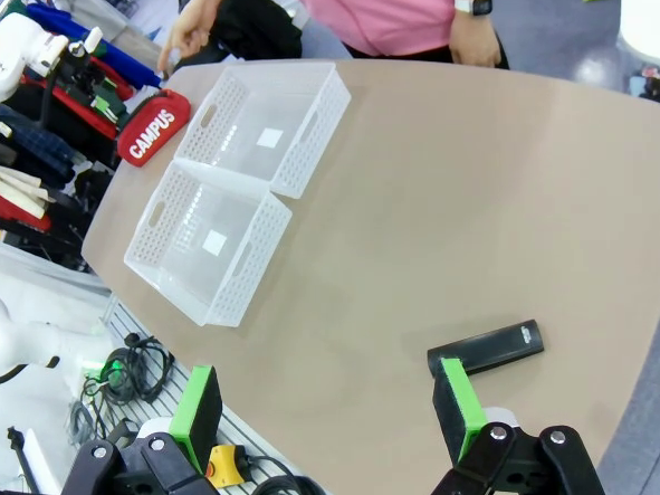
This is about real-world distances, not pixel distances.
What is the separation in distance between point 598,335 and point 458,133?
0.306 meters

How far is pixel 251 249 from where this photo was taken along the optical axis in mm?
554

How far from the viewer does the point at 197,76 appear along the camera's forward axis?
3.130ft

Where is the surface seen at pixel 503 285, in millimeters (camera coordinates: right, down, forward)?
(188, 40, 413)

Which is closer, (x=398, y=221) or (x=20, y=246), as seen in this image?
(x=398, y=221)

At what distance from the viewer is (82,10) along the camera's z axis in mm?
2128

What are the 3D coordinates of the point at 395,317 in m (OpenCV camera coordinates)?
(0.077, 0.082, 0.466)

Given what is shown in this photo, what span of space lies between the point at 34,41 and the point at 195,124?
0.424m

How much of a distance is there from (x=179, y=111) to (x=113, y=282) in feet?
1.383

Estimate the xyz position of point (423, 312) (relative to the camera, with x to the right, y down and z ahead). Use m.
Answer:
(0.107, 0.073, 0.451)

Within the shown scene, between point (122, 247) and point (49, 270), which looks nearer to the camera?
point (122, 247)

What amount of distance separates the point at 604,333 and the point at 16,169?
221.3 cm

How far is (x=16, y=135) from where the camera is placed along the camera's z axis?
54.82 inches

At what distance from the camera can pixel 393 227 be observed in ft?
1.670

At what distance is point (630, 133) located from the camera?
1.237 ft

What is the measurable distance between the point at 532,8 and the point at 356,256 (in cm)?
183.5

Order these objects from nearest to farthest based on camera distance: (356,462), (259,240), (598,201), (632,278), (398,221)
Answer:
(632,278), (598,201), (356,462), (398,221), (259,240)

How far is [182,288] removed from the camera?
67.2 cm

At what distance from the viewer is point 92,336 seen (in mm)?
949

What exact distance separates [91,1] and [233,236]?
2.731 metres

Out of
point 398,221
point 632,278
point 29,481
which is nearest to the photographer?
point 632,278

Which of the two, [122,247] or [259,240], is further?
[122,247]

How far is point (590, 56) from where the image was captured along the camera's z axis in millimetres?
1333
